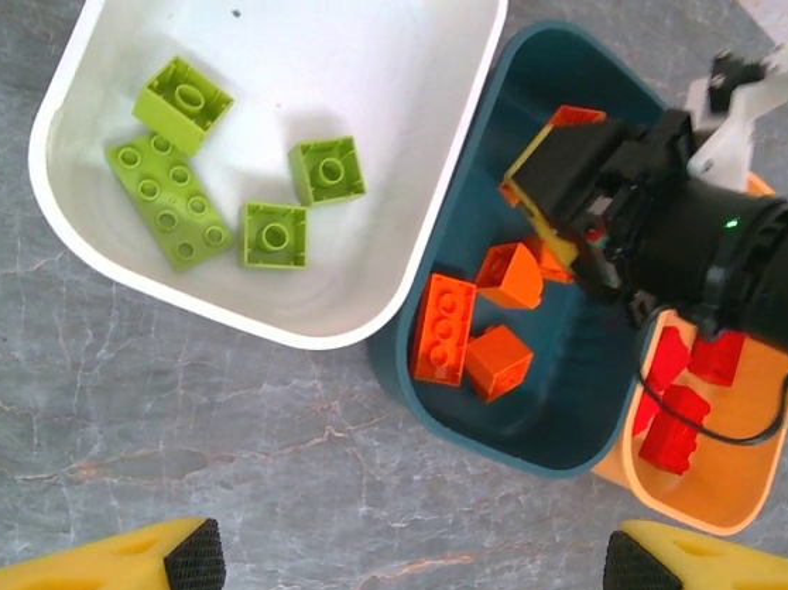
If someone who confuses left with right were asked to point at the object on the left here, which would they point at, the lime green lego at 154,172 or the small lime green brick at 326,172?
The small lime green brick.

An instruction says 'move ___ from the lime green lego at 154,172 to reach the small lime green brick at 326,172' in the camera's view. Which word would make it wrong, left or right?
Left.

